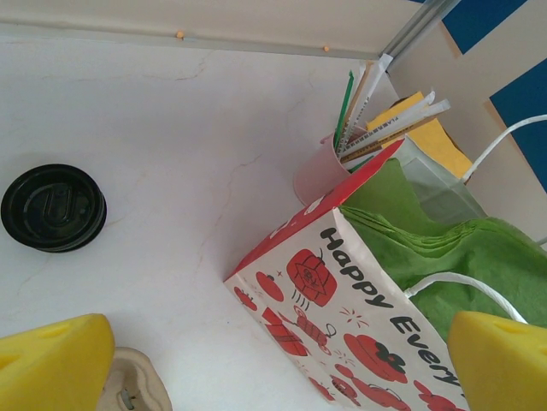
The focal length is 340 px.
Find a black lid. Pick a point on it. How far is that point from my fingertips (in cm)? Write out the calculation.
Where the fingertips would meet: pixel (279, 330), depth ≈ 9.4 cm
Black lid: pixel (54, 205), depth ≈ 35.1 cm
Forward = object depth − fingertip depth = 35.1 − 9.4 = 25.7 cm
Right of the fingertips ≈ -23.3 cm
Down from the fingertips ≈ -3.4 cm
Straight-line distance = √(forward² + right² + down²) = √(25.7² + (-23.3)² + (-3.4)²) = 34.9 cm
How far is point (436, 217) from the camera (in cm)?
31.3
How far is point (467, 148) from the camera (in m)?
0.737
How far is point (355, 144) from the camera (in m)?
0.498
